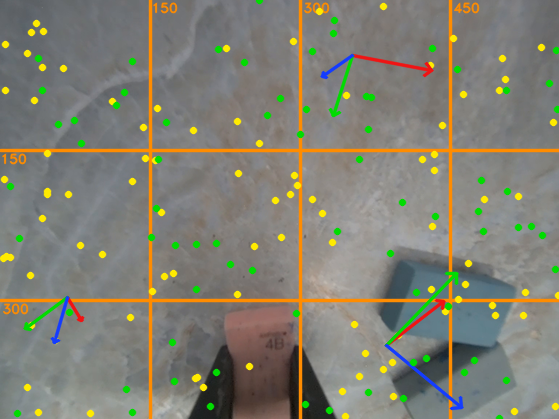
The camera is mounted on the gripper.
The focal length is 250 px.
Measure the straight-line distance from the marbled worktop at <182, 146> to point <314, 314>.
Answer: 0.075 meters.
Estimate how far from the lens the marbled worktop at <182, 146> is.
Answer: 0.076 meters.
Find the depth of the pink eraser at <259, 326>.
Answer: 0.085 meters.
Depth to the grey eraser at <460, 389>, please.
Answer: 0.104 meters.
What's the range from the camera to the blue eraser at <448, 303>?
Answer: 0.093 meters.
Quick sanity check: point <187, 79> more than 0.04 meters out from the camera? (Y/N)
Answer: Y.
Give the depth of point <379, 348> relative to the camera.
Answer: 0.105 meters.
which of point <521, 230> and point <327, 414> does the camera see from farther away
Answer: Point <521, 230>.
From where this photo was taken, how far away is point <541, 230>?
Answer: 0.105 meters.
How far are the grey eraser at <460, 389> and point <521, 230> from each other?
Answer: 0.065 meters.
